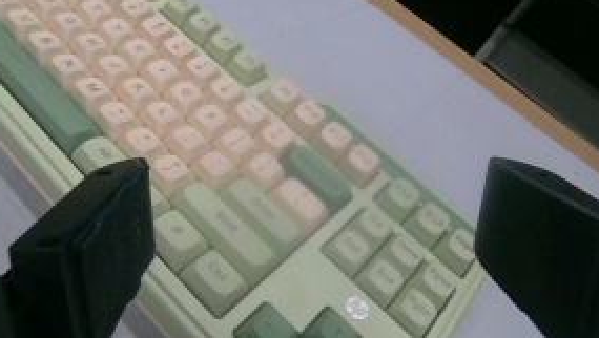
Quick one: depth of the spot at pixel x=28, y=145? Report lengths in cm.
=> 18.8 centimetres.
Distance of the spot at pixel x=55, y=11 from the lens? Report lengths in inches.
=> 9.3 inches.
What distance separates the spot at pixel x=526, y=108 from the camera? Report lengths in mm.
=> 468 millimetres.
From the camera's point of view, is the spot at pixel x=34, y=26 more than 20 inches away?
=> No.
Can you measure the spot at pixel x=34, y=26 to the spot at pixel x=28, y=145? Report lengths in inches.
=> 2.8 inches.
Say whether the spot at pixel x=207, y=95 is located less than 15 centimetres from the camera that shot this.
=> No.
